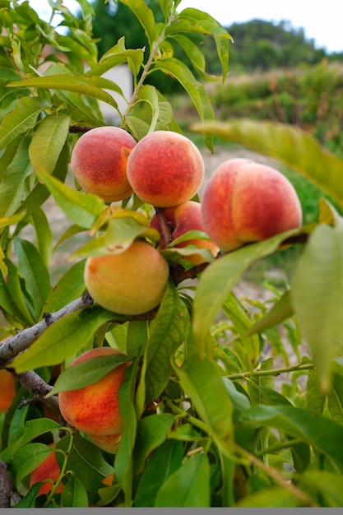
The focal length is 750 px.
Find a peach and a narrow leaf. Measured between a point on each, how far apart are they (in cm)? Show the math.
Peach: pixel (247, 204), depth ≈ 57.8 cm
Narrow leaf: pixel (225, 282), depth ≈ 54.0 cm
Difference across the image ≈ 6.2 cm
Depth difference = 57.8 - 54.0 = 3.8 cm
Straight-line distance = √(difference across the image² + depth difference²) = √(6.2² + 3.8²) = 7.3 cm
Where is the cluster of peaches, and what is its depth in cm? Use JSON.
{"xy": [143, 265], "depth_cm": 61.5}
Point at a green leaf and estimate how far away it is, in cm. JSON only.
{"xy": [127, 431], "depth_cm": 61.3}
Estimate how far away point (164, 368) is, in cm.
64.2
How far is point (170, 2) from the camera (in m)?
0.886
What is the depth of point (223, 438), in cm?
56.0
